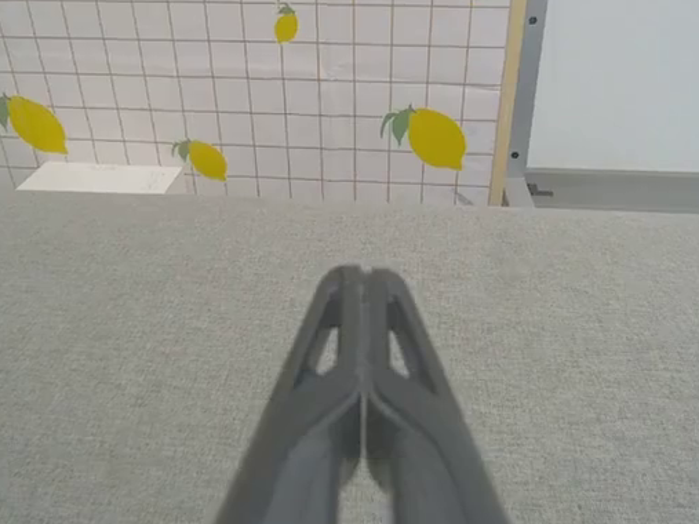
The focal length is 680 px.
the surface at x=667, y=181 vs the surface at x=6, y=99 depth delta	19.6 cm
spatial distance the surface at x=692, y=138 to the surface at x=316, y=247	92.1 cm
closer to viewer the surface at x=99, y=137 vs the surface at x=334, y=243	the surface at x=334, y=243
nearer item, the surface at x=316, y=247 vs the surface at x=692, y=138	the surface at x=316, y=247
